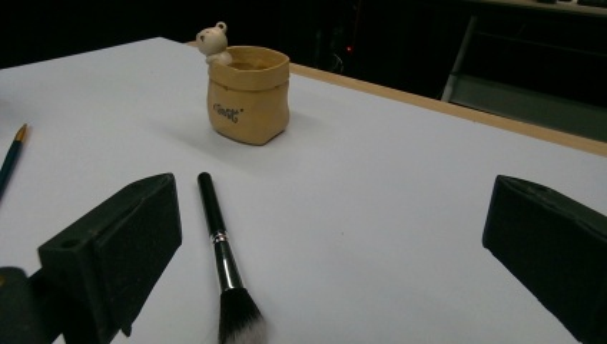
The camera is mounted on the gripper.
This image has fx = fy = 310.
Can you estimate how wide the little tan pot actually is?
Approximately 0.076 meters.
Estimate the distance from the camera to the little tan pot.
Approximately 0.285 meters.
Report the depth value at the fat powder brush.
Approximately 0.150 meters.
